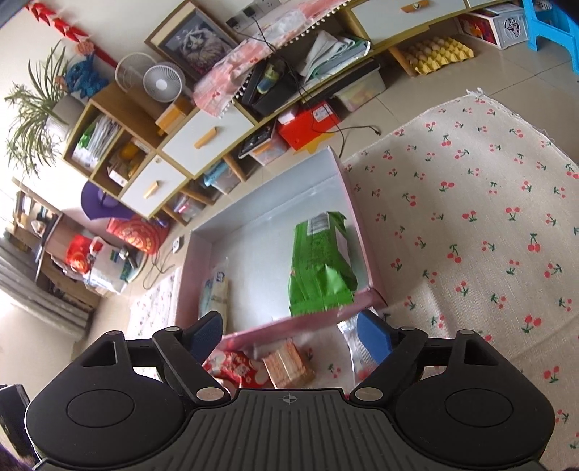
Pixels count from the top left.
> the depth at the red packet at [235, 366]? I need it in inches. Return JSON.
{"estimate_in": 9.4}
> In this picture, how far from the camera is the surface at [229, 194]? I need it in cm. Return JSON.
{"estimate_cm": 119.1}
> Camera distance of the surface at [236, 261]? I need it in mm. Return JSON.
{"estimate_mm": 360}
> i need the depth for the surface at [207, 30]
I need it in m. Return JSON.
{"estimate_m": 0.774}
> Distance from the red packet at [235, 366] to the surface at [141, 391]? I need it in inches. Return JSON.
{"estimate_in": 7.9}
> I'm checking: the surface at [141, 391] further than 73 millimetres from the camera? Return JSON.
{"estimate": false}
